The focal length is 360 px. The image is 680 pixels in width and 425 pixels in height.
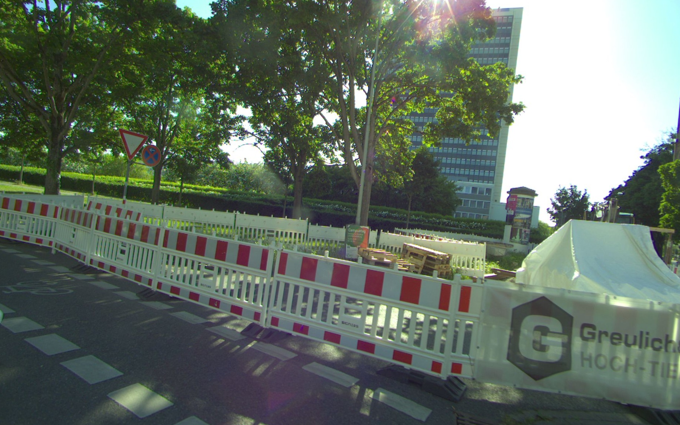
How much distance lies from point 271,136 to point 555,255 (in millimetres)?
14952

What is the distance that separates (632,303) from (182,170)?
90.4 feet

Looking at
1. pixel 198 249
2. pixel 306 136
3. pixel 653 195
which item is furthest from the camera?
pixel 653 195

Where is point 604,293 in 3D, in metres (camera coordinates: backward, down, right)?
(-9.20, 2.00, 6.78)

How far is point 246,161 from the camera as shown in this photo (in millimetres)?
56440

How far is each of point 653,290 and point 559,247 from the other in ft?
8.80

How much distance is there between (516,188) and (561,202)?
78.9ft

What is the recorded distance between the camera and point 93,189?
115ft

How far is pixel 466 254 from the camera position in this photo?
10577 mm

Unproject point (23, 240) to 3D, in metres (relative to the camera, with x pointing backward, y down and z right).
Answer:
(-8.25, 0.61, -7.09)

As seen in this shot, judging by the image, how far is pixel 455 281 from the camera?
1029 cm

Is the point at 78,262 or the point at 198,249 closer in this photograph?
the point at 198,249

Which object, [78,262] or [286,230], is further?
[286,230]

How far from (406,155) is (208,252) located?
14813mm

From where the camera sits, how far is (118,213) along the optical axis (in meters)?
9.67

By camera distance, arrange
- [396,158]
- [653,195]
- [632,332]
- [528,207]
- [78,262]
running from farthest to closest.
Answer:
1. [653,195]
2. [528,207]
3. [396,158]
4. [78,262]
5. [632,332]

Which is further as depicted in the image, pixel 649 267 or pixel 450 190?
pixel 450 190

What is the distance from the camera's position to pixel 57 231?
8.03 meters

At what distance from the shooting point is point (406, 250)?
1055 centimetres

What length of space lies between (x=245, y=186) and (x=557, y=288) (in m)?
50.7

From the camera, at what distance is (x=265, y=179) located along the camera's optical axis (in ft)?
175

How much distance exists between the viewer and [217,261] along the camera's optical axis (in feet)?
15.8

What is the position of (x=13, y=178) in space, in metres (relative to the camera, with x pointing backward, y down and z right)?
(-44.56, -3.91, -39.31)
